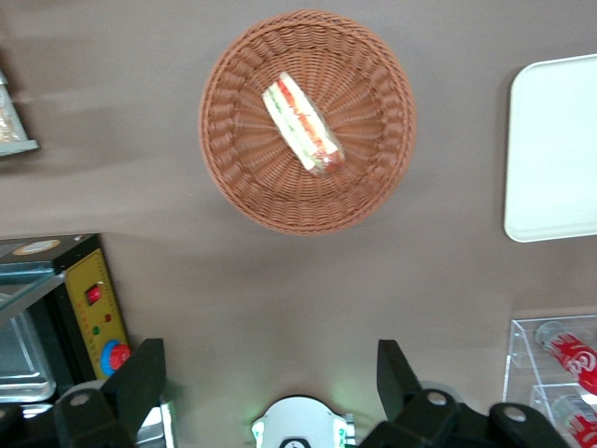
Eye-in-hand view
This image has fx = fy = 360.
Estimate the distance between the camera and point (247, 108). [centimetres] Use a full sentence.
From the lens, point (247, 108) is about 52.4 centimeters away.
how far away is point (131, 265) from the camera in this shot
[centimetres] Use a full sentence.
The distance from the camera to point (131, 265) comes out to 62.3 centimeters.
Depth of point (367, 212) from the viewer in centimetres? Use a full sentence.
The distance from the camera to point (367, 212) is 52.0 centimeters.
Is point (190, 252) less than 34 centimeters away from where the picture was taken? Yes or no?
no
